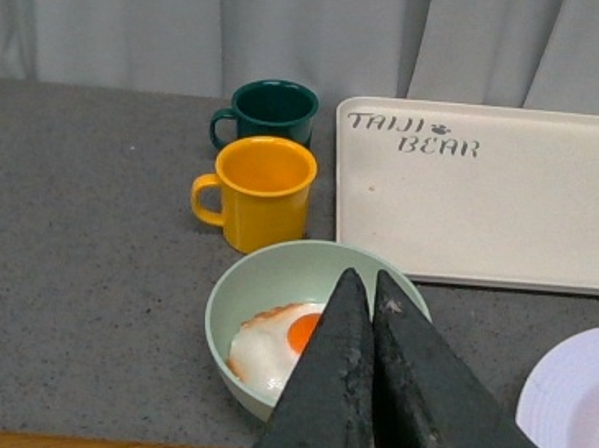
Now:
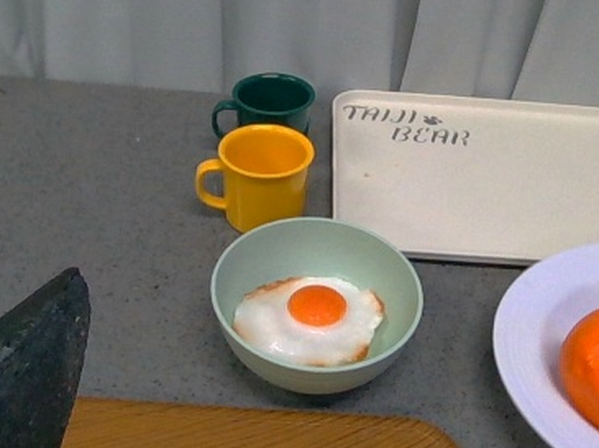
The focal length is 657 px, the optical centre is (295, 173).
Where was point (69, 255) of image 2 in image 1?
[57, 274]
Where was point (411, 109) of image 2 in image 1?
[418, 117]
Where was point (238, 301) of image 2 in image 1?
[235, 330]
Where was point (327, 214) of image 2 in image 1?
[330, 232]
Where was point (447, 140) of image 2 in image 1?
[456, 151]
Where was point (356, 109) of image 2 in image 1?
[361, 116]
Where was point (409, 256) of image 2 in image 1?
[416, 280]
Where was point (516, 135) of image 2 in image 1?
[528, 146]
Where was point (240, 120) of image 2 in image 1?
[239, 131]
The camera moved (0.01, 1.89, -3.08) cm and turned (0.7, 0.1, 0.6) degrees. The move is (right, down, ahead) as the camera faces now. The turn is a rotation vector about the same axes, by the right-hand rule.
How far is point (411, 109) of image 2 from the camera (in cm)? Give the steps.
Match in image 1: (418, 117)
Lens distortion: small
Corrected for the turn = (418, 117) rotated by (-0.7, -0.1, -0.6) degrees = (416, 124)
Shift in y = 124 − 109 = 15 px
Pixels from centre = 124 − 173 = -49 px
Depth = (focal length × move down − pixels from centre × move ahead) ÷ shift = (657 × 1.89 − (-49) × (-3.08)) ÷ 15 = (1241.73 − 150.92) ÷ 15 = 1090.81 ÷ 15 = 72.7 cm
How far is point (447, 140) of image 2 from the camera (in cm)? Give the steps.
Match in image 1: (456, 151)
Lens distortion: small
Corrected for the turn = (456, 151) rotated by (-0.7, -0.1, -0.6) degrees = (455, 157)
Shift in y = 157 − 140 = 17 px
Pixels from centre = 157 − 173 = -16 px
Depth = (focal length × move down − pixels from centre × move ahead) ÷ shift = (657 × 1.89 − (-16) × (-3.08)) ÷ 17 = (1241.73 − 49.28) ÷ 17 = 1192.45 ÷ 17 = 70.1 cm
